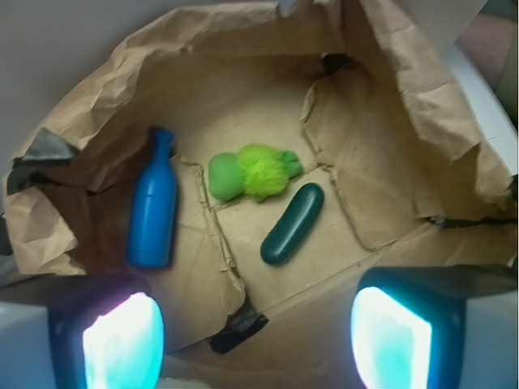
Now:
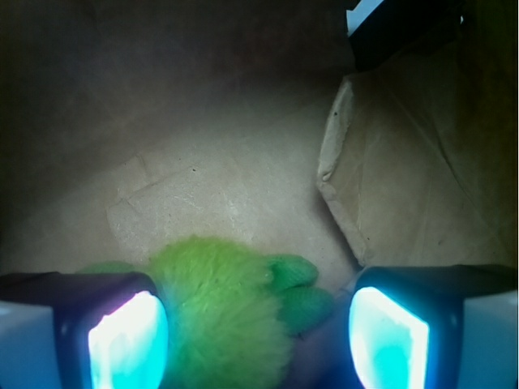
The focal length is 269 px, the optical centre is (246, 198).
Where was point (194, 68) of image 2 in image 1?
[255, 77]
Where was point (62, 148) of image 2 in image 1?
[205, 109]
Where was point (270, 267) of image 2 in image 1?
[282, 155]
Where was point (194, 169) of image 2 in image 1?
[254, 118]
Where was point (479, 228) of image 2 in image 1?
[374, 144]
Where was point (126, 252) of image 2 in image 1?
[229, 149]
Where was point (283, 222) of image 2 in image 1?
[289, 139]
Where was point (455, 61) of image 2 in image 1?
[363, 72]
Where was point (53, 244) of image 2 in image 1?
[201, 146]
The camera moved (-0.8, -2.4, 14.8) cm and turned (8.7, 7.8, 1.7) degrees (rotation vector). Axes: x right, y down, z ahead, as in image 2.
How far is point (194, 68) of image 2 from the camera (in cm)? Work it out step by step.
Same point in image 1: (255, 77)
Lens distortion: small
With the camera's turn undone = (255, 77) rotated by (-8.7, -7.8, -1.7) degrees = (216, 123)
Parallax in y = 123 - 68 = 55 px
Pixels from centre = 123 - 198 = -75 px
Depth = (focal length * move down - pixels from centre * move ahead) / parallax = (269 * (-2.4) - (-75) * 14.8) / 55 = (-645.6 - (-1110)) / 55 = 464.4 / 55 = 8.4 cm
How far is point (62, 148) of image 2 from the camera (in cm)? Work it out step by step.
Same point in image 1: (205, 109)
Lens distortion: too large to triangulate
Estimated depth ≈ 8.4 cm
